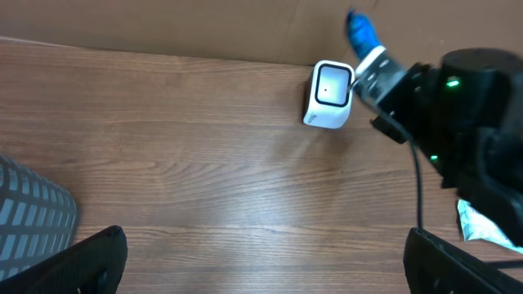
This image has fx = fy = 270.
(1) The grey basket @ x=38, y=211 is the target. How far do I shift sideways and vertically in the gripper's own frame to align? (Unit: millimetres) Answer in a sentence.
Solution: To center the grey basket @ x=38, y=211 on the tool axis, the gripper moves 284 mm left and 146 mm down.
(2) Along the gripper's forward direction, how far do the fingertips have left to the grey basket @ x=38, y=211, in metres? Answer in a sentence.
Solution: For the fingertips to be even with the grey basket @ x=38, y=211, the arm must advance 0.19 m.
